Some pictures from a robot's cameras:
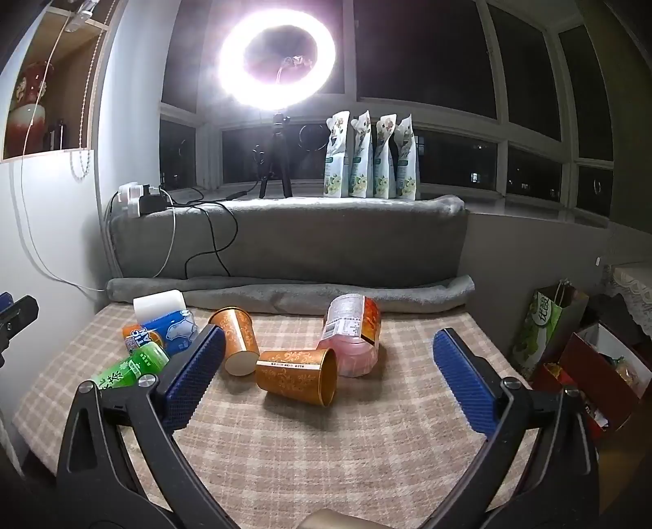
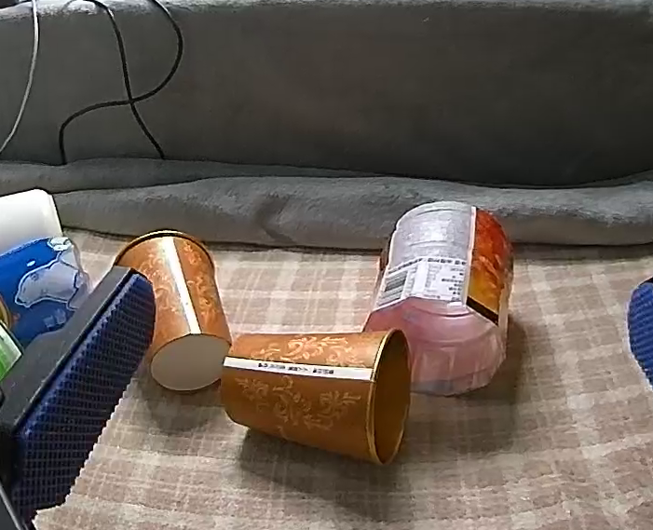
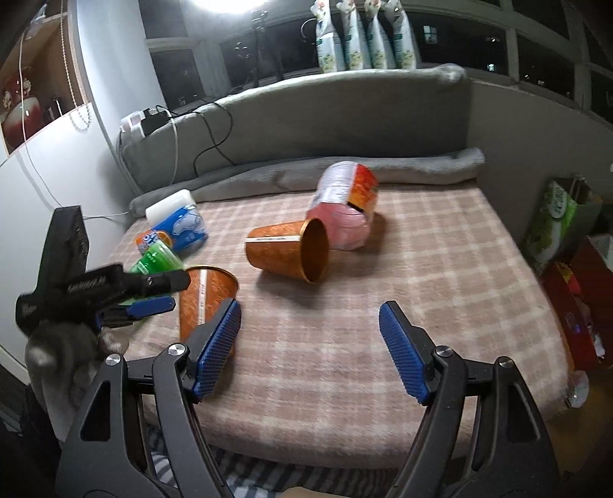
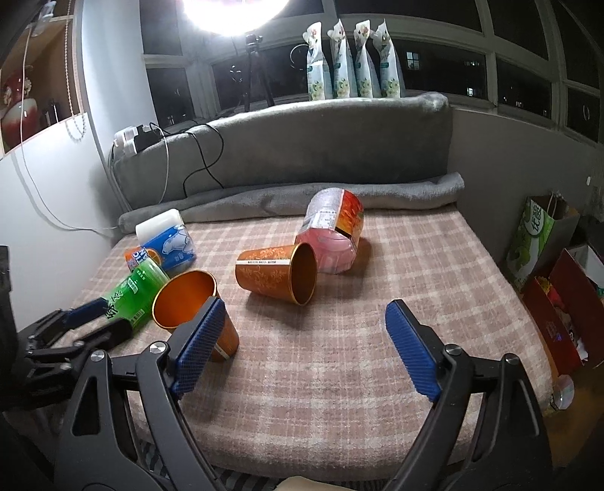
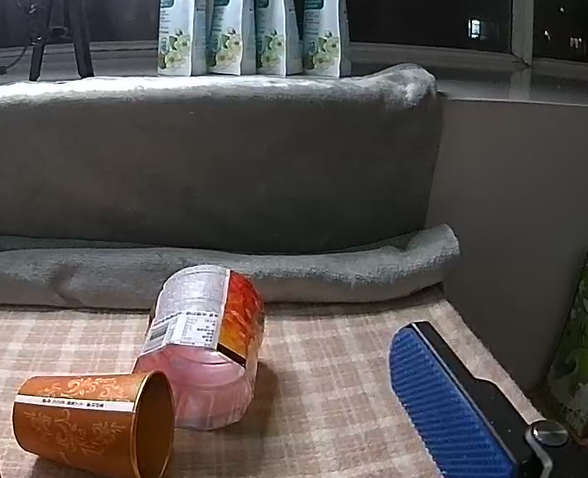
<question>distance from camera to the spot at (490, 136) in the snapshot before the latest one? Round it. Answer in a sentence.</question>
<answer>It's about 13 inches away.</answer>
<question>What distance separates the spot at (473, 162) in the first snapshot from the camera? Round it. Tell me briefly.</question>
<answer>Depth: 45 inches.</answer>
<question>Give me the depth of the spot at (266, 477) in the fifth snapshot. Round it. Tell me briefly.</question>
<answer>12 inches, roughly.</answer>
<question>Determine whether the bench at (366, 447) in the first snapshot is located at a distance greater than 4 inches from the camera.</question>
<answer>yes</answer>
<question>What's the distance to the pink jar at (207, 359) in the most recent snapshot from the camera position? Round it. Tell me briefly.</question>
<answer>About 12 inches.</answer>
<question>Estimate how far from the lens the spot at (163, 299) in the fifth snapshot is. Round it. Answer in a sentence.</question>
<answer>It's about 14 inches away.</answer>
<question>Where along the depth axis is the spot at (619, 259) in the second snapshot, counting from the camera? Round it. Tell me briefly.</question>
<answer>About 16 inches from the camera.</answer>
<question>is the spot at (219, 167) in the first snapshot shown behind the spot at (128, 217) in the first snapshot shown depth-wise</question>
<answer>yes</answer>
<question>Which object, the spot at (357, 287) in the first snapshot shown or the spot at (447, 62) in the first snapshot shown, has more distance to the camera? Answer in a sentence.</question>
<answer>The spot at (447, 62) in the first snapshot shown lies farther out.</answer>
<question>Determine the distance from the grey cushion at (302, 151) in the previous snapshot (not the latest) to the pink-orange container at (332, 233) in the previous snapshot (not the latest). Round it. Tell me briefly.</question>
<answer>Looks like 9 inches.</answer>
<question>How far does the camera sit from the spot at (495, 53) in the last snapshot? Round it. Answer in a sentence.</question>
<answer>I'd estimate 52 inches.</answer>
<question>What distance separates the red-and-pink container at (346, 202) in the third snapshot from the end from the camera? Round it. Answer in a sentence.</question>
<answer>I'd say 10 inches.</answer>
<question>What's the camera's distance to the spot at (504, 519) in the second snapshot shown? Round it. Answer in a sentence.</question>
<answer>The depth is 10 inches.</answer>
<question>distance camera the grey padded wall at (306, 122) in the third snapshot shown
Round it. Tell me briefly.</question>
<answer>Roughly 15 inches from the viewpoint.</answer>
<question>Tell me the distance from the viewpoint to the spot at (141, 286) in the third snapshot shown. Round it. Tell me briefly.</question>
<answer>6 inches.</answer>
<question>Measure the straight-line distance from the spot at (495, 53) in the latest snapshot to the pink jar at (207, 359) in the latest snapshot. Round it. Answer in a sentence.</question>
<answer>That's roughly 54 inches.</answer>
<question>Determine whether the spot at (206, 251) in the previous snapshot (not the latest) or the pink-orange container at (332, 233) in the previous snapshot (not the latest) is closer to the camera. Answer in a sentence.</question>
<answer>It looks like the pink-orange container at (332, 233) in the previous snapshot (not the latest) is nearer.</answer>
